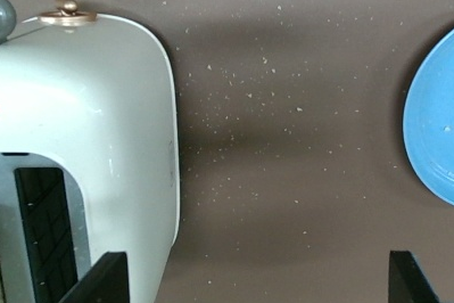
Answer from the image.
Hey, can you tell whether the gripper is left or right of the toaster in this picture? right
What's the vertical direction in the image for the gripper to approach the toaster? up
